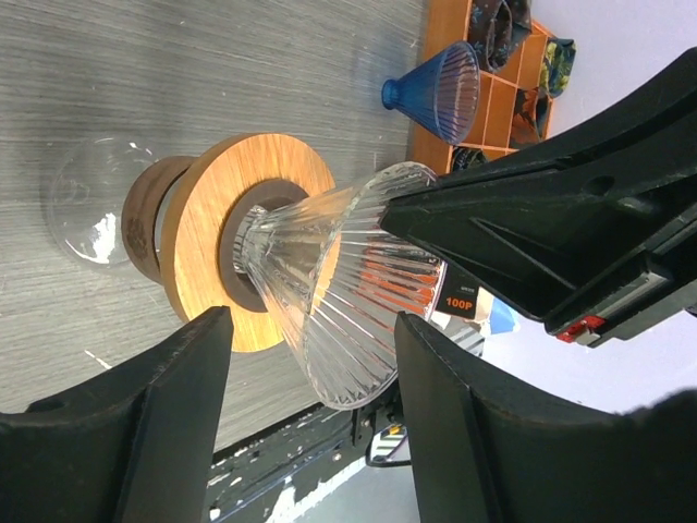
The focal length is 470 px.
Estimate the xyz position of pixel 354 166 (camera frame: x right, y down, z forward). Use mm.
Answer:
(5, -98, 486)

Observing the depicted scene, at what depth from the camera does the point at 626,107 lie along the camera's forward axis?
6.81 inches

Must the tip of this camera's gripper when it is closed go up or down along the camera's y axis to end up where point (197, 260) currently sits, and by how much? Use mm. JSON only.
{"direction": "up", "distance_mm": 19}

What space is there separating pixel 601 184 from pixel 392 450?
1.898ft

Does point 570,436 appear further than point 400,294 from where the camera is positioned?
No

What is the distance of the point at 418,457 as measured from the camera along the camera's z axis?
0.114 m

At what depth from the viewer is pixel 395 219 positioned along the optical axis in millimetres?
196

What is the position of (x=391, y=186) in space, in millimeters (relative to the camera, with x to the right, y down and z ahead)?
(17, -30, 189)

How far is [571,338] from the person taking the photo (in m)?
0.197

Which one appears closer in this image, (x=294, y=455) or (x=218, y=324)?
(x=218, y=324)

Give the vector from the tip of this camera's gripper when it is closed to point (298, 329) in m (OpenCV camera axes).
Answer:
(-0.004, 0.004, 0.009)

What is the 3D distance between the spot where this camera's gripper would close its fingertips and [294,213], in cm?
5.3

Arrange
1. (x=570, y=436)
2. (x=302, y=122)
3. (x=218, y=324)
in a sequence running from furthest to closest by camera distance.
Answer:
(x=302, y=122) → (x=218, y=324) → (x=570, y=436)

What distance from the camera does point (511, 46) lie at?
0.564 m

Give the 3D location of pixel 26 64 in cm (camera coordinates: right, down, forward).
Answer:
(-17.3, -10.6, 24.0)

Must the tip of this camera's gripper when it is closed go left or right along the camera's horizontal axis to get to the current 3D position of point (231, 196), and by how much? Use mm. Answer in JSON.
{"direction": "left", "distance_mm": 35}

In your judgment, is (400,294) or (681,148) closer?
(681,148)

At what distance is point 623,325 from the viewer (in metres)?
0.182

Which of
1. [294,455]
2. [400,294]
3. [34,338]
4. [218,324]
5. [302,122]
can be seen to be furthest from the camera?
[294,455]

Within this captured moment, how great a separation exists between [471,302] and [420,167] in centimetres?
30.1

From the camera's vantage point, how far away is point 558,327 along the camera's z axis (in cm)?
19.4

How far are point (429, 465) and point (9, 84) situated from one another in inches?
10.79

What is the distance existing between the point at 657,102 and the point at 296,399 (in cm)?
41.2

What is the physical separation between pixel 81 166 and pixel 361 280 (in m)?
0.189

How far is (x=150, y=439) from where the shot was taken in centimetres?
7.6

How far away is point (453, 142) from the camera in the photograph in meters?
0.480

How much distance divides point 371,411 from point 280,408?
16.8cm
